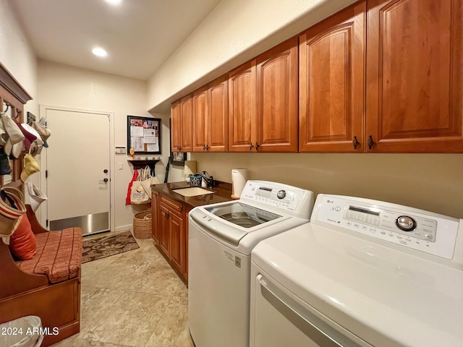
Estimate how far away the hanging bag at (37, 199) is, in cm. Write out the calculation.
Endpoints: (26, 182), (45, 200)
True size ~ 27.5 cm
Size in pixels = sqrt((45 - 26)**2 + (200 - 182)**2) = 26 px
Focal length ~ 200 px
Distance = focal length * true size / size in pixels = 200 * 27.5 / 26 = 211.5 cm
